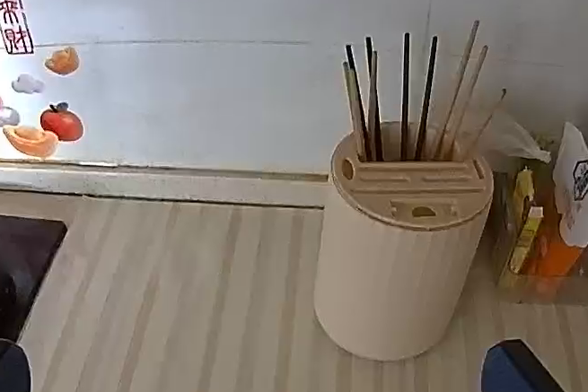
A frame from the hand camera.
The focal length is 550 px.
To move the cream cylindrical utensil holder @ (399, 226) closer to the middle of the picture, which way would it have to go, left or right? Left.
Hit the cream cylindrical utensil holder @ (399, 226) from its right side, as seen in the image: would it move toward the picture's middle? Yes.
